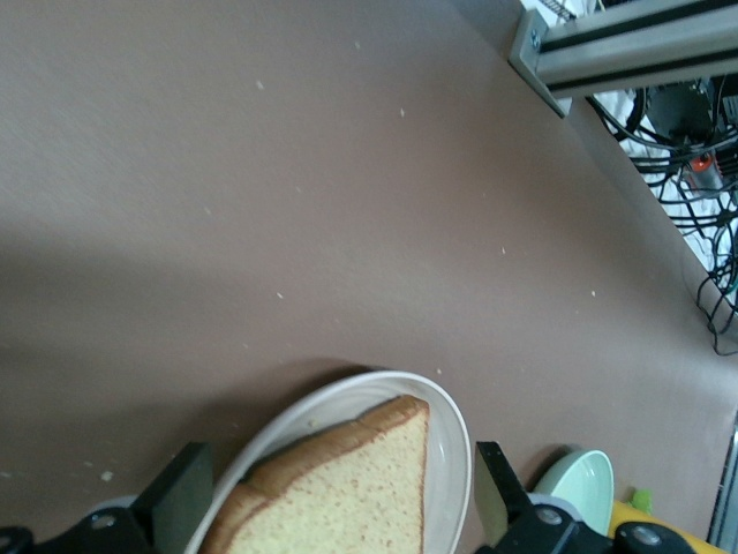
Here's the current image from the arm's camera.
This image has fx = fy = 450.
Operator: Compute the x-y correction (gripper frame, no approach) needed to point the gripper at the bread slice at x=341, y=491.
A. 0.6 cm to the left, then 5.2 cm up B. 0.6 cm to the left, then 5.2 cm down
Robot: B.
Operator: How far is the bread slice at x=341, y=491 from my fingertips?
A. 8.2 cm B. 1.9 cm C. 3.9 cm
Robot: A.
